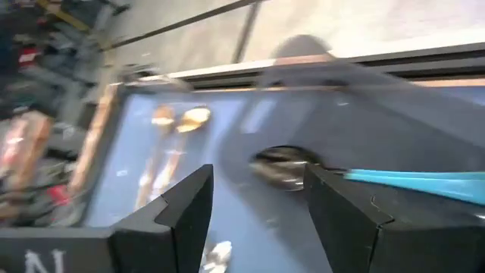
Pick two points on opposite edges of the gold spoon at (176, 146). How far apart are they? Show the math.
Physical size ≈ 13.5 cm
Edges: (160, 174), (202, 105)
Size in the image = sqrt((202 - 160)^2 + (174 - 105)^2) = 81 px
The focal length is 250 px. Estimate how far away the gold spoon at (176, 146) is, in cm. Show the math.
Distance = focal length * physical size / size in the image = 250 * 13.5 / 81 = 41.7 cm
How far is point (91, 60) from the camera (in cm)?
433.3
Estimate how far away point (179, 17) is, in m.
2.532
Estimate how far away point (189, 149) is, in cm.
38.6
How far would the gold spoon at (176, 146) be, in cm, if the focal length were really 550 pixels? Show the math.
Distance = focal length * physical size / size in the image = 550 * 13.5 / 81 = 91.7 cm
